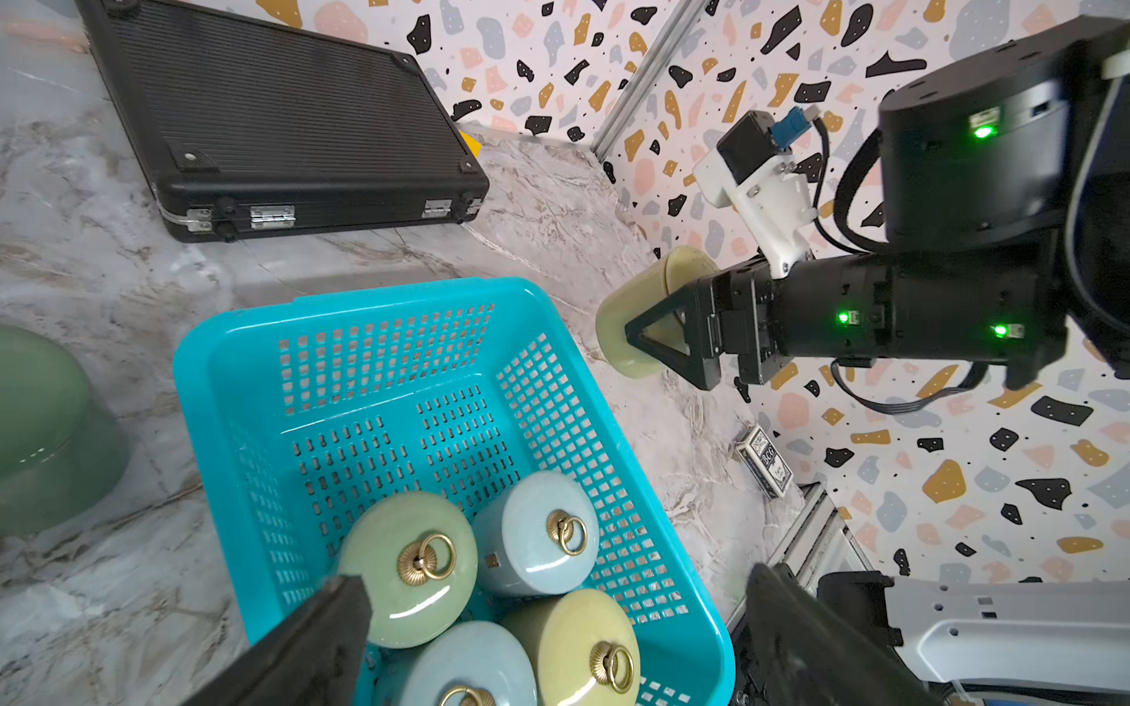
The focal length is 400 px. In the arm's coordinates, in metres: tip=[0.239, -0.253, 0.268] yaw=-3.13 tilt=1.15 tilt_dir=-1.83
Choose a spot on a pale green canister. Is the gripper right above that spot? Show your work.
Pale green canister: pixel (406, 568)
Spot straight below the gripper: (399, 628)
Offset right in the picture ~ -0.003 m
Offset up in the picture ~ 0.026 m
Picture right, in the arm's axes = (cos(yaw), sin(yaw)) = (cos(-3.13), sin(-3.13)) = (-1.000, -0.012)
Picture up, in the arm's axes = (-sin(yaw), cos(yaw)) = (0.012, -1.000)
Move = offset right * picture right + offset up * picture up = -0.003 * (-1.000, -0.012) + 0.026 * (0.012, -1.000) = (0.003, -0.026) m
New position = tip + move = (0.239, -0.253) + (0.003, -0.026) = (0.242, -0.279) m
Length of the move = sqrt(0.003**2 + (-0.026)**2) = 0.026 m
Lined up (within 0.02 m)? 0.026 >= 0.02, so no
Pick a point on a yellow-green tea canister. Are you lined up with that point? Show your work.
Yellow-green tea canister: pixel (629, 299)
Spot straight below the gripper: (399, 628)
Offset right in the picture ~ 0.117 m
Offset up in the picture ~ 0.215 m
Picture right, in the arm's axes = (cos(yaw), sin(yaw)) = (cos(-3.13), sin(-3.13)) = (-1.000, -0.012)
Picture up, in the arm's axes = (-sin(yaw), cos(yaw)) = (0.012, -1.000)
Move = offset right * picture right + offset up * picture up = 0.117 * (-1.000, -0.012) + 0.215 * (0.012, -1.000) = (-0.114, -0.216) m
New position = tip + move = (0.239, -0.253) + (-0.114, -0.216) = (0.125, -0.469) m
Length of the move = sqrt((-0.114)**2 + (-0.216)**2) = 0.244 m
Lined up (within 0.02 m)? 0.244 >= 0.02, so no
